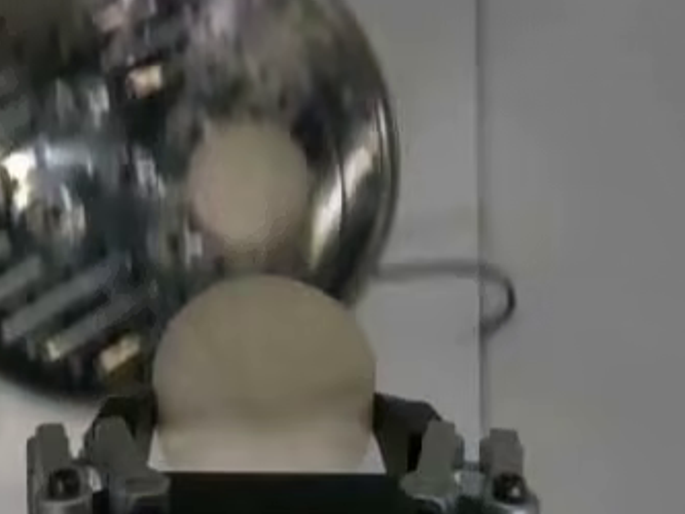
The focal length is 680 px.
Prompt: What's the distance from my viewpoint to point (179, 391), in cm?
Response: 21.8 centimeters

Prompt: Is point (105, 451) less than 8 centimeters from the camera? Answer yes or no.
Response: No

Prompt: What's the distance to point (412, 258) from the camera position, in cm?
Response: 62.7 centimeters

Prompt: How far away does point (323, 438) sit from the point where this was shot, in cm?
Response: 22.2 centimeters

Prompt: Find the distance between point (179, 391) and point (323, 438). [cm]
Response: 5.0 centimeters

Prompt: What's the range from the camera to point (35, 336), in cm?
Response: 35.6 centimeters

